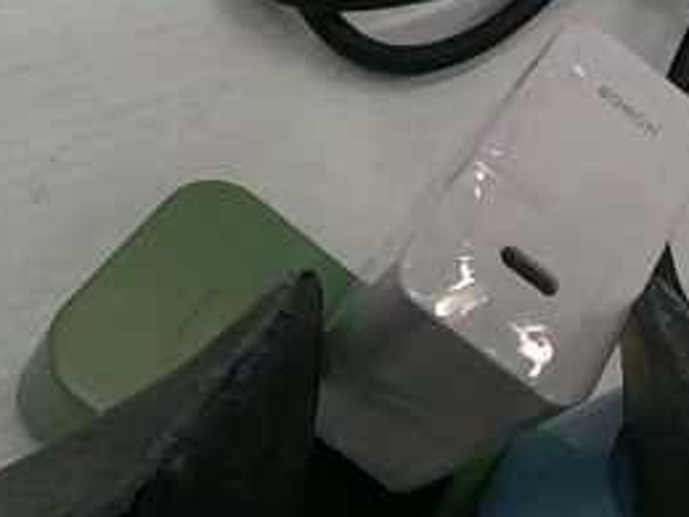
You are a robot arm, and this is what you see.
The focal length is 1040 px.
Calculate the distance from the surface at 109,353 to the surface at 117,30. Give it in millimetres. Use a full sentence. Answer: Measured in 3D, the distance from the surface at 109,353 to the surface at 117,30 is 80 mm.
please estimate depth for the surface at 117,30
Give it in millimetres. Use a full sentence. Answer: By my estimate, the surface at 117,30 is 217 mm from the camera.
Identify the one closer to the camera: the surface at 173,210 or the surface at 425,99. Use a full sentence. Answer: Of the surface at 425,99 and the surface at 173,210, the one nearer the lens is the surface at 173,210.
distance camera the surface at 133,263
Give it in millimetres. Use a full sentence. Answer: By my estimate, the surface at 133,263 is 172 mm from the camera.
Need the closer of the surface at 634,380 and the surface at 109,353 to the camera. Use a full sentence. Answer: In the comparison between the surface at 634,380 and the surface at 109,353, the closer to the camera is the surface at 634,380.
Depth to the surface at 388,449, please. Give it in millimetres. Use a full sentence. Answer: The surface at 388,449 appears at a camera distance of 158 mm.
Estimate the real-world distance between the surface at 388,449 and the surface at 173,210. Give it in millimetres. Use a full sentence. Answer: The distance of the surface at 388,449 from the surface at 173,210 is about 54 mm.
